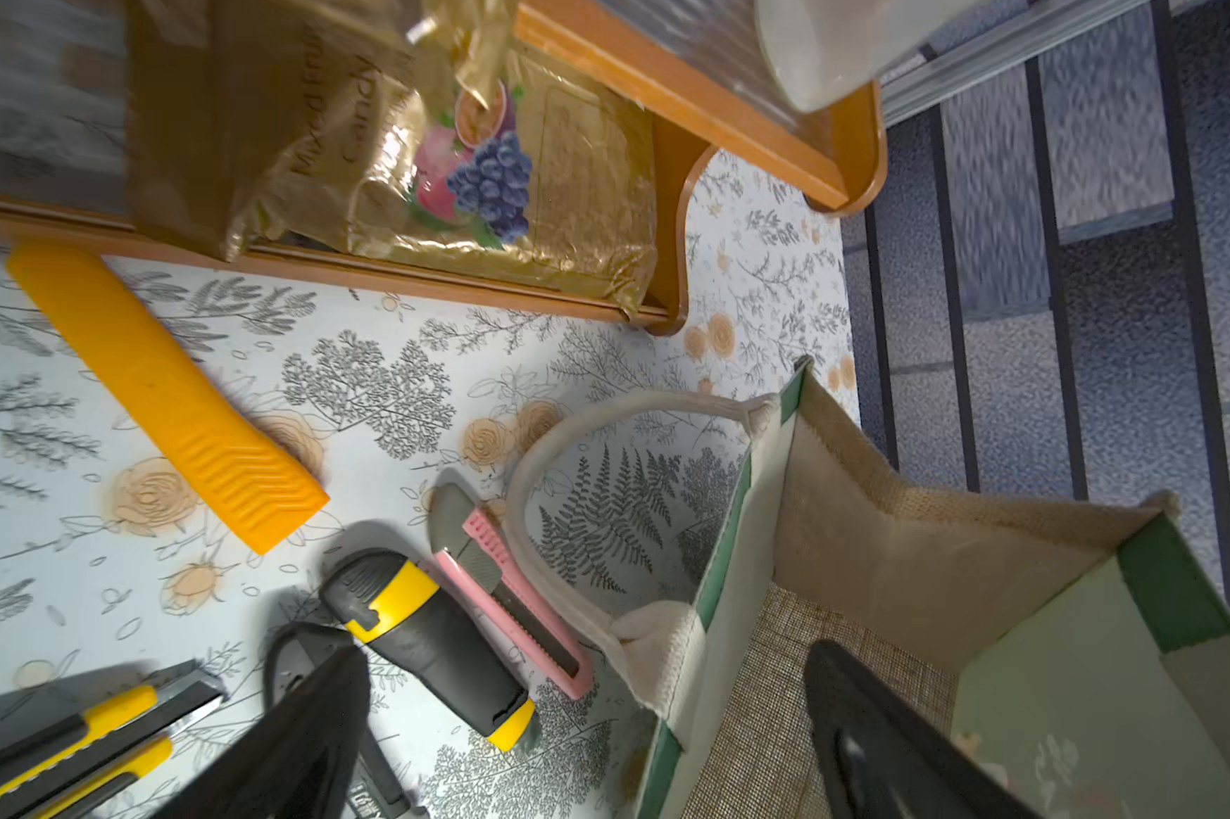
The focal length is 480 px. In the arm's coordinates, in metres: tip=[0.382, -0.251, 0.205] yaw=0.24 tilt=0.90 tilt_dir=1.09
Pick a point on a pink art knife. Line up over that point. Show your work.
Pink art knife: at (512, 595)
Spot straight below the gripper: (356, 557)
Gap right in the image ≈ 0.090 m
Gap up in the image ≈ -0.030 m
Image right, in the arm's axes = (cos(yaw), sin(yaw)) = (cos(0.24), sin(0.24)) = (0.971, 0.238)
Image up, in the arm's axes = (-sin(yaw), cos(yaw)) = (-0.238, 0.971)
Move = gap right · image right + gap up · image up = 0.090 · (0.971, 0.238) + (-0.030) · (-0.238, 0.971) = (0.095, -0.008) m
New position = tip + move = (0.382, -0.251) + (0.095, -0.008) = (0.477, -0.259) m
Distance to move = √(0.095² + (-0.008)²) = 0.095 m
Lined up to begin with (within 0.02 m)? 0.095 ≥ 0.02, so no
